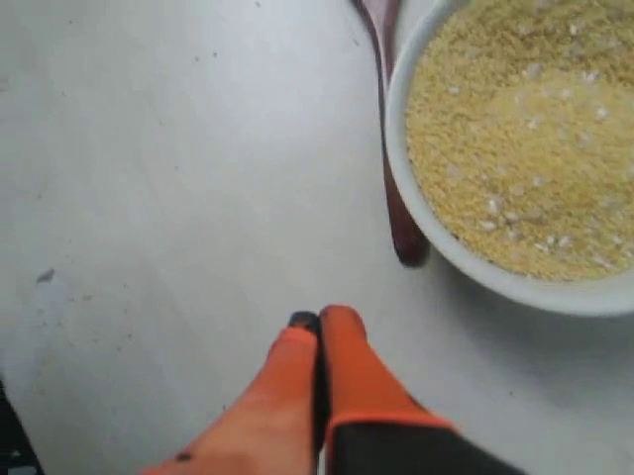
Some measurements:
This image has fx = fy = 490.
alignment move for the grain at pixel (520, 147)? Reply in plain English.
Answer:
Needs 0.072 meters to the right and 0.036 meters up to point at the grain at pixel (520, 147).
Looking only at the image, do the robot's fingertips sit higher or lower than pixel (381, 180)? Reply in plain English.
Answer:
The robot's fingertips are lower in the image.
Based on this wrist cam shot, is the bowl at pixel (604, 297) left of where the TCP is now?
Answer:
Nope.
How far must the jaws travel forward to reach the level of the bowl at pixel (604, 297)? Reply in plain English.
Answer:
Around 0.039 meters to go.
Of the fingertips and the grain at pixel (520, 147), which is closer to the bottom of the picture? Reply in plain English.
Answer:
The fingertips are nearer the bottom of the picture than the grain at pixel (520, 147).
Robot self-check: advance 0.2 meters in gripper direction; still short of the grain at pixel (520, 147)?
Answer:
Nope.
